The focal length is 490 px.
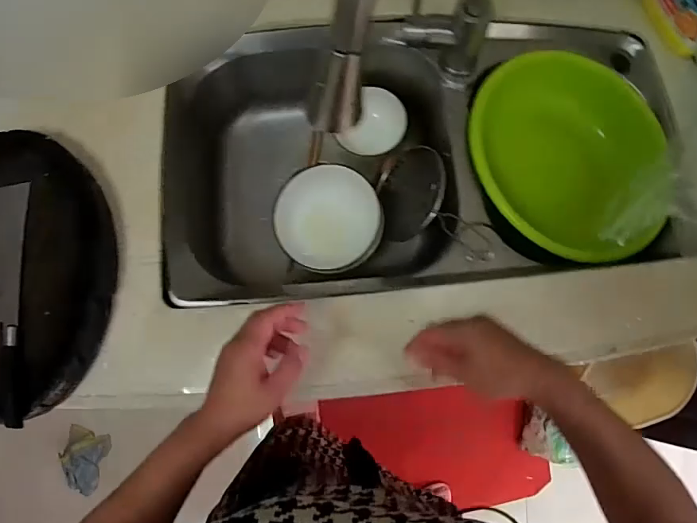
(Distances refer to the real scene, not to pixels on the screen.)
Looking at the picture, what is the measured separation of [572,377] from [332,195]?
39.9 centimetres

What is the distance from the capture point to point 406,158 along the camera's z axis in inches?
29.60

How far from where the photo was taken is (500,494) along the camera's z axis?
120.0 cm

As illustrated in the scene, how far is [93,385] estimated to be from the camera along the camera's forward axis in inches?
20.19

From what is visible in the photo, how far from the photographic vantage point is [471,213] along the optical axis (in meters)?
0.60

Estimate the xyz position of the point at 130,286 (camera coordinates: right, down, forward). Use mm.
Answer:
(-257, 28, 533)

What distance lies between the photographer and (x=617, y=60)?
2.103ft

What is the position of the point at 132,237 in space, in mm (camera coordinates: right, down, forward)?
(-260, -29, 548)

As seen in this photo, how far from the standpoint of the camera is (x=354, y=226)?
661mm

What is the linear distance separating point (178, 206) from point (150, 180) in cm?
5.6

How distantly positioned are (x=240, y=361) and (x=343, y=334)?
0.16m

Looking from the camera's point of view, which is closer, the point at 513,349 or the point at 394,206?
the point at 513,349

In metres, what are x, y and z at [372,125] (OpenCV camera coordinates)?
(0.035, -0.202, 0.707)

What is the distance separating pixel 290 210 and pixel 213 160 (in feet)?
0.44

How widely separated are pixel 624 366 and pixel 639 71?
48.9cm

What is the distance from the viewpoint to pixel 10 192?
51.3 centimetres

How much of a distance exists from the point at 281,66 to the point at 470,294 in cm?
44.2

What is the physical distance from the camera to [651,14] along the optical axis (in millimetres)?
583

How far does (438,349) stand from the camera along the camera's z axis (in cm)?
42.4
